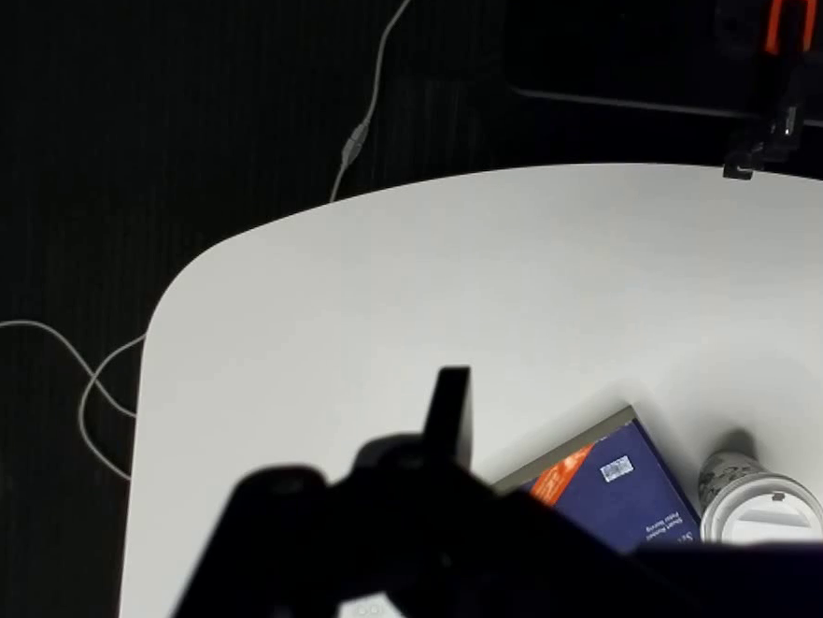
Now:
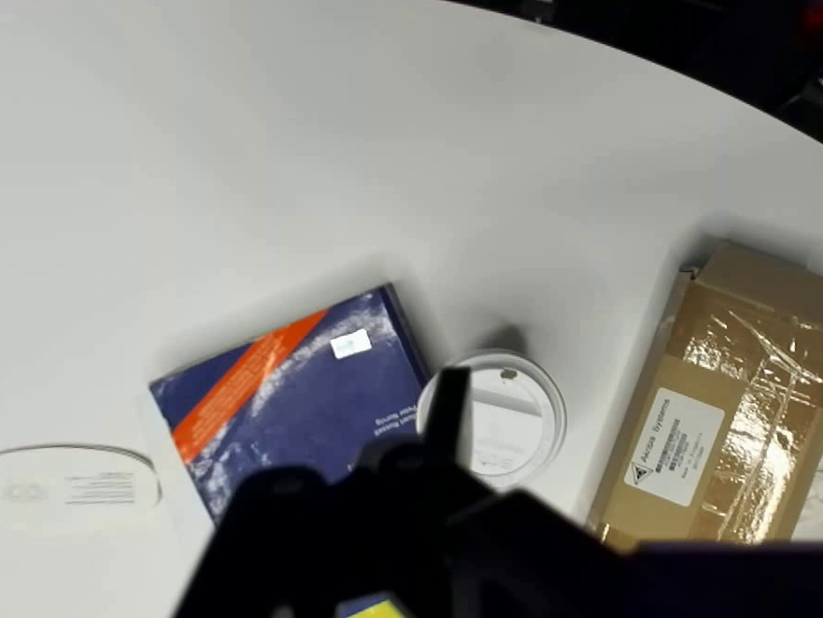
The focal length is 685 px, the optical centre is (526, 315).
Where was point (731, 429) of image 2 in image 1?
out of view
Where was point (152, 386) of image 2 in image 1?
hidden
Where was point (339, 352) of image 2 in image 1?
[608, 477]
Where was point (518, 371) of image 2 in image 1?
[785, 493]
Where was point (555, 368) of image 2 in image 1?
[782, 458]
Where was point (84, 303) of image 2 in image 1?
hidden
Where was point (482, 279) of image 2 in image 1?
[708, 391]
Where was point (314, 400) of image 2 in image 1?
[594, 517]
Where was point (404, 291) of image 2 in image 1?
[642, 411]
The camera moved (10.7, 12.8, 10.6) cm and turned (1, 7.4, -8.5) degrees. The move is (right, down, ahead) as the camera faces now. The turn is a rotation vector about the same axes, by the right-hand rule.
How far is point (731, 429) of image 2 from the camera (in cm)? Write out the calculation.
In image 1: out of view, so can't triangulate
Depth ≈ 49.6 cm
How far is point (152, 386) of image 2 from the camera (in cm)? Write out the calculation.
In image 1: hidden, so can't triangulate
Depth ≈ 49.0 cm
